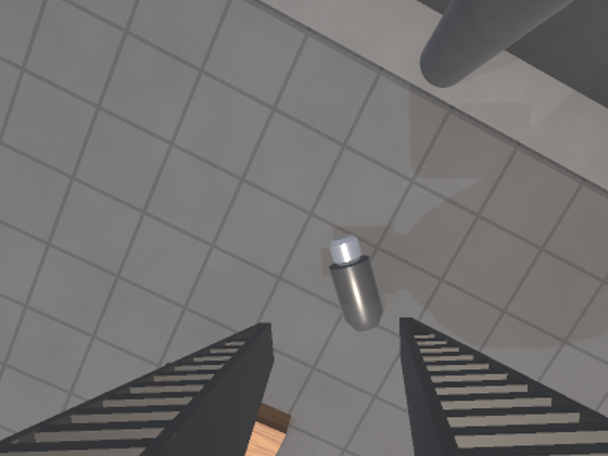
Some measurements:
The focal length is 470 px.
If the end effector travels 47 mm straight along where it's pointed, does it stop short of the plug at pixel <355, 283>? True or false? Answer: True
